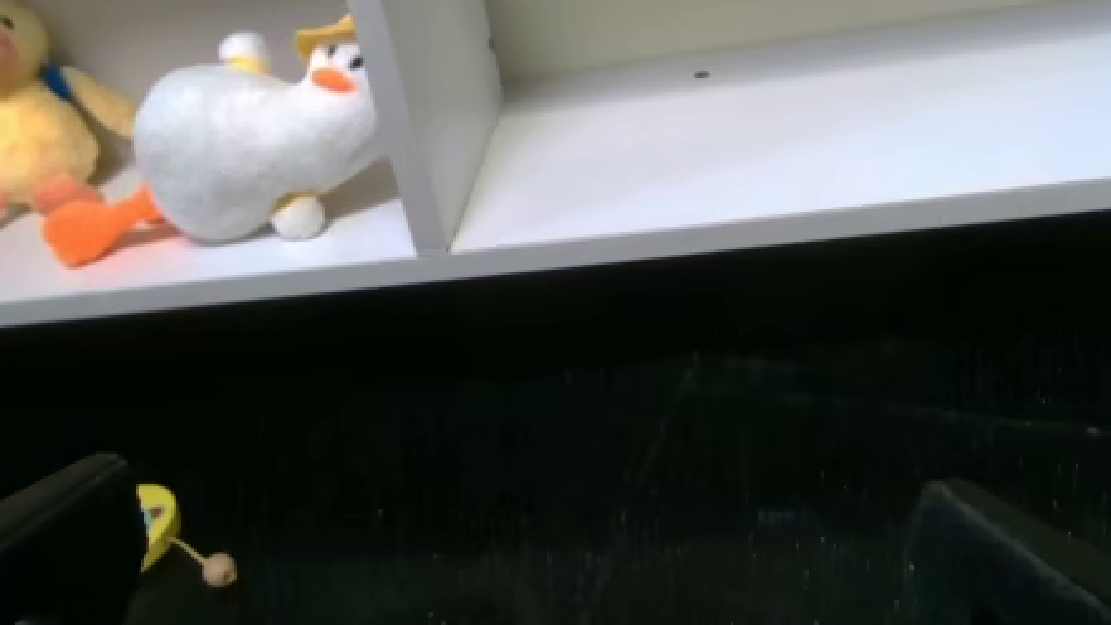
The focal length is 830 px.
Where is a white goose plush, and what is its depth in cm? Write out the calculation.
Position in the image: (250, 142)
Opposite edges: (192, 65), (220, 240)
Size in the image = √((220 − 192)² + (240 − 65)²) = 177 px
Physical size ≈ 7.5 cm
Distance = focal length × physical size / size in the image = 830 × 7.5 / 177 = 35.2 cm
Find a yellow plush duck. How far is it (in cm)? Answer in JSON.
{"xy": [26, 149], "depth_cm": 42.3}
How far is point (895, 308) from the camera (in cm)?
37.8
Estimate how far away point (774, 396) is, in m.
0.344
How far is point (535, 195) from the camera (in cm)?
35.3
